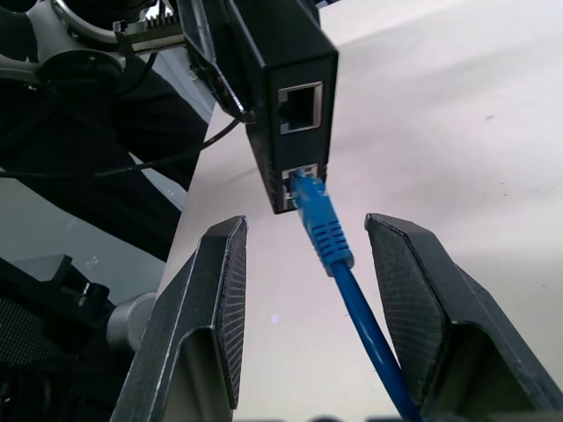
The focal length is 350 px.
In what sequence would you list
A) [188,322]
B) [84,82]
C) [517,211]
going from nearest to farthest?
[188,322] → [517,211] → [84,82]

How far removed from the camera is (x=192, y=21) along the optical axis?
0.10 meters

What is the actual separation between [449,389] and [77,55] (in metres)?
0.29

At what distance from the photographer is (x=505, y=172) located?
0.18m

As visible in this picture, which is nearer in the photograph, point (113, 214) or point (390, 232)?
point (390, 232)

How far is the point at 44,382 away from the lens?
33.2 centimetres

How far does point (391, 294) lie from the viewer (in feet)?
0.27

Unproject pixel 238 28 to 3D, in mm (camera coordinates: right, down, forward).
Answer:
(-9, -44, 84)

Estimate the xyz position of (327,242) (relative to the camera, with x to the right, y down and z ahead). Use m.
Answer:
(0.014, 0.009, 0.094)

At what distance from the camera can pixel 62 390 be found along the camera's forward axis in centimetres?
33.7

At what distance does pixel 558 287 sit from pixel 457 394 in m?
0.11

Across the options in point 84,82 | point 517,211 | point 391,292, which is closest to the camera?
point 391,292

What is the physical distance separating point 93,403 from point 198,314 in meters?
0.38

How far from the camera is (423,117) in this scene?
0.25 m

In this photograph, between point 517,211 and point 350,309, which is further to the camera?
point 517,211

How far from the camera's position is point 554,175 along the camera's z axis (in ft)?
0.56

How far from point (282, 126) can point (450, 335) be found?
0.06 meters

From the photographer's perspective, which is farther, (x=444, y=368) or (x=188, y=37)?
(x=188, y=37)

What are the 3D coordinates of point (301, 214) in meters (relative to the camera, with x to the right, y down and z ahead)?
(0.007, 0.001, 0.102)

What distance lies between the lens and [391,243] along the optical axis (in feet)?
0.26

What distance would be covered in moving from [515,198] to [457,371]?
0.14 metres

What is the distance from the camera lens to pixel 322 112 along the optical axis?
0.09 metres
